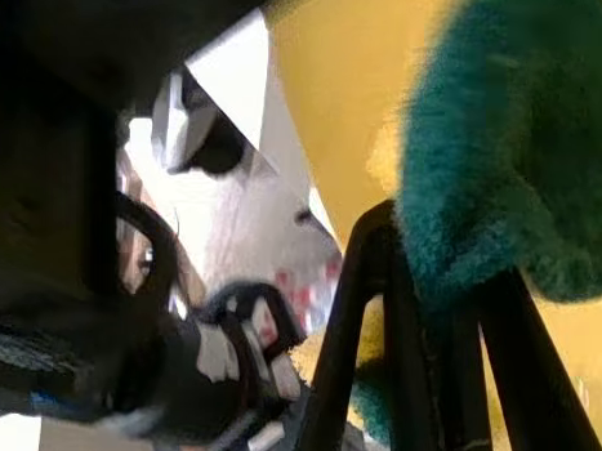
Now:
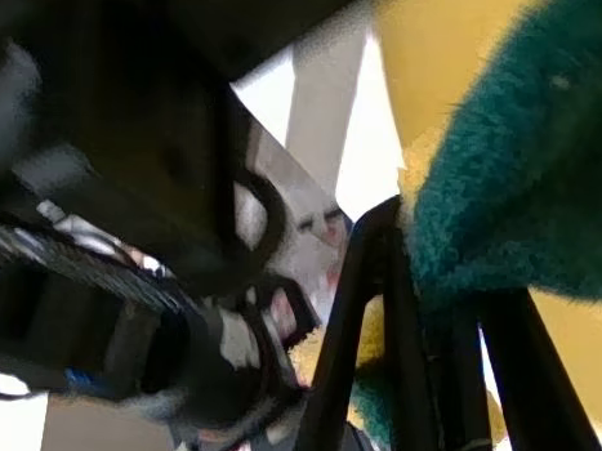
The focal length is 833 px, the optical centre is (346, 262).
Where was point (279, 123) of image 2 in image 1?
[252, 125]
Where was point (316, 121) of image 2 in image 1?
[288, 124]
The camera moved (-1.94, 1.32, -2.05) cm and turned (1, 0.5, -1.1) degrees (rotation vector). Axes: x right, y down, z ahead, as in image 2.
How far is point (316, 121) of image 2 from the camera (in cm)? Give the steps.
Same point in image 1: (288, 124)
Lens distortion: small
Without the rotation = (288, 124) rotated by (-1, -0.5, 1.1) degrees = (283, 138)
Parallax in x = 283 - 316 = -33 px
Pixels from centre = 283 - 346 = -63 px
Depth = (focal length × move right - pixels from centre × move ahead) / parallax = (833 × (-1.94) - (-63) × (-2.05)) / (-33) = (-1616.02 - 129.15) / (-33) = -1745.17 / (-33) = 52.9 cm
